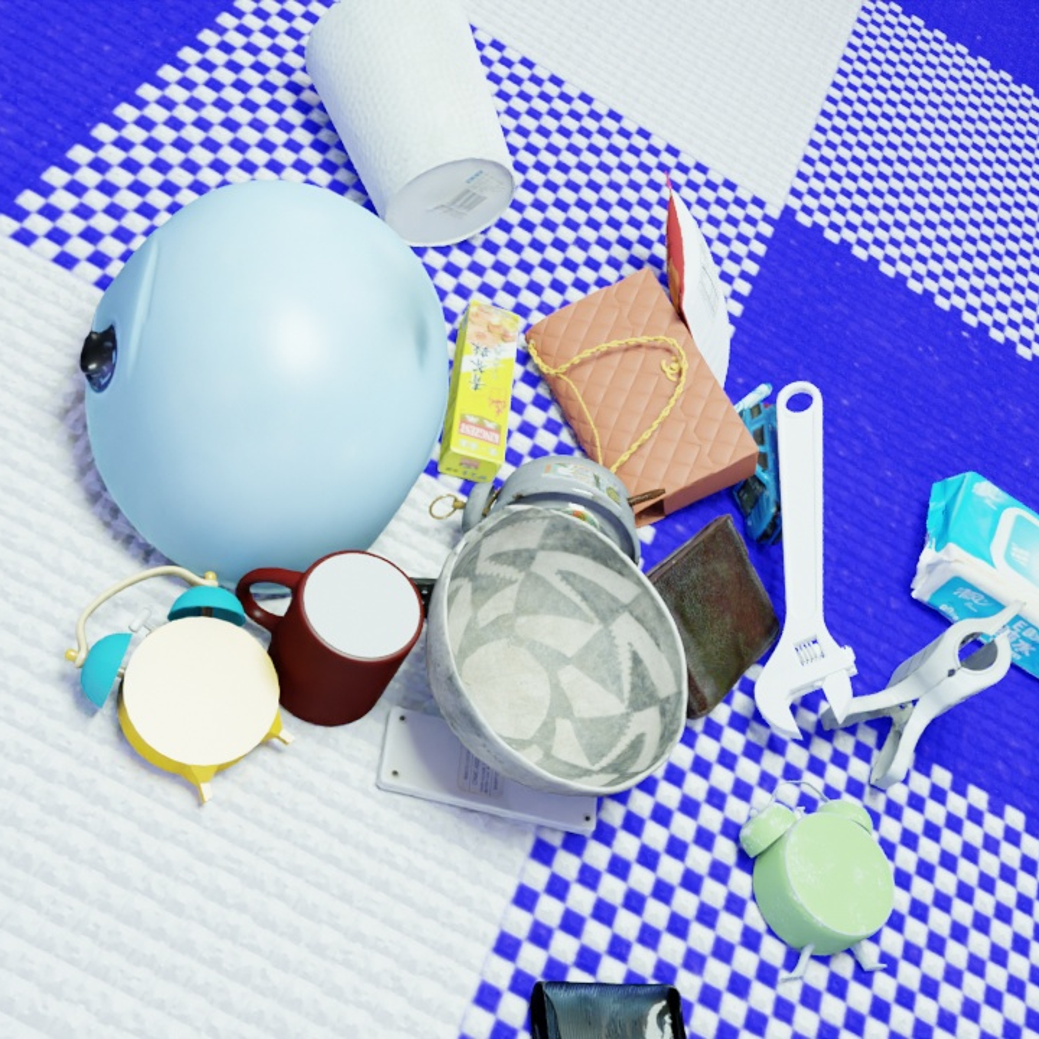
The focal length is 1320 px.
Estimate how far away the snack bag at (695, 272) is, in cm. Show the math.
Opposite edges: (667, 184), (729, 359)
True size across the view ≈ 14.6 cm
Apparent size = √((729 − 667)² + (359 − 184)²) = 186 px
Distance = focal length × true size ÷ apparent size = 1320 × 14.6 ÷ 186 = 103.6 cm
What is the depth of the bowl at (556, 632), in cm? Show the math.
Opposite edges: (543, 505), (543, 790)
True size across the view ≈ 17.1 cm
Apparent size = 790 − 505 = 285 px
Distance = focal length × true size ÷ apparent size = 1320 × 17.1 ÷ 285 = 79.2 cm
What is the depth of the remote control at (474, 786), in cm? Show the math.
Opposite edges: (380, 751), (598, 802)
True size across the view ≈ 13.5 cm
Apparent size = √((598 − 380)² + (802 − 751)²) = 224 px
Distance = focal length × true size ÷ apparent size = 1320 × 13.5 ÷ 224 = 79.6 cm
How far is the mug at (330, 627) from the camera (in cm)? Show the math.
Opposite edges: (239, 601), (424, 601)
True size across the view ≈ 10.7 cm
Apparent size = 424 − 239 = 185 px
Distance = focal length × true size ÷ apparent size = 1320 × 10.7 ÷ 185 = 76.3 cm
